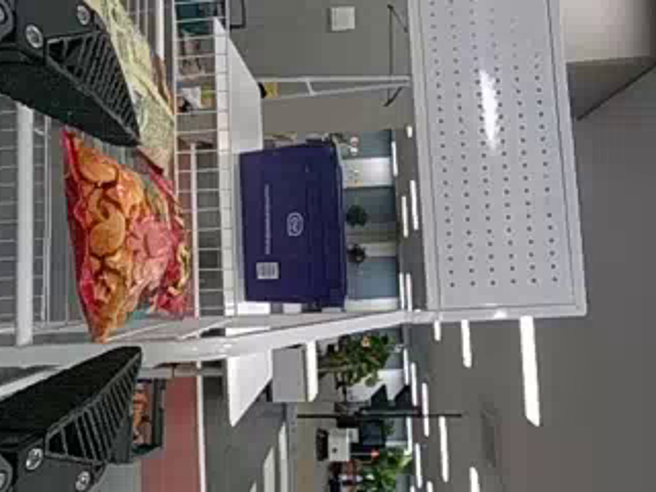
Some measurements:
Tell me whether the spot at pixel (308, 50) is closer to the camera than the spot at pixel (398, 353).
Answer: yes
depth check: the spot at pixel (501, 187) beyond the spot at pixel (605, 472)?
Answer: no
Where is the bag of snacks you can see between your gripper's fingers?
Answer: It is in a white wire basket or rack.
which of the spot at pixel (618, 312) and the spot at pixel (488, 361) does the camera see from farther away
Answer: the spot at pixel (488, 361)
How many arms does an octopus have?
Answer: An octopus has eight arms.
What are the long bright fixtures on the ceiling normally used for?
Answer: Lighting the room
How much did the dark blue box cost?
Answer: Can't tell from the photo
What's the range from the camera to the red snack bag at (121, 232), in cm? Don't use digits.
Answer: thirty-seven centimetres
